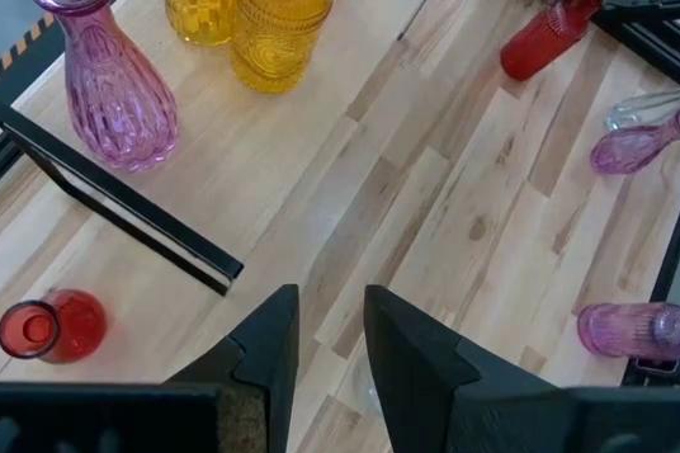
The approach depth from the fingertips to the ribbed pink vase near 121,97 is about 0.15 meters.
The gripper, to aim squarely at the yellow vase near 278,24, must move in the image up.
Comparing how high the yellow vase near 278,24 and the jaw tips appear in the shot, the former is higher.
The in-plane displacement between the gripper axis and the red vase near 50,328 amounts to 0.20 meters left and 0.12 meters down.
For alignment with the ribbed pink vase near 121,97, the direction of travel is left.
